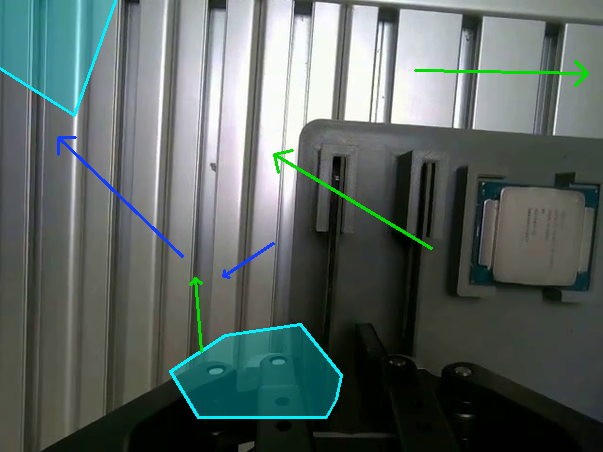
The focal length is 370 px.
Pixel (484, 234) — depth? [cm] 15.9 cm
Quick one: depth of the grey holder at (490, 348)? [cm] 17.4 cm
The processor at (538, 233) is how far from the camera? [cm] 15.8 cm
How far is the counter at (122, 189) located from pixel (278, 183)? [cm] 7.5 cm
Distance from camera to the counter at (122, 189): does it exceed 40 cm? no
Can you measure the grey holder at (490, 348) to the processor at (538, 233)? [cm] 5.9 cm
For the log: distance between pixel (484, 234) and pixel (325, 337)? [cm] 8.4 cm
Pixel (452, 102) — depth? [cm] 17.5 cm
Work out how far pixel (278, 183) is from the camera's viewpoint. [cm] 17.9 cm
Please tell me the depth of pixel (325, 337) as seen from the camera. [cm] 17.1 cm
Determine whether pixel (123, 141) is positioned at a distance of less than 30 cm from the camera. yes
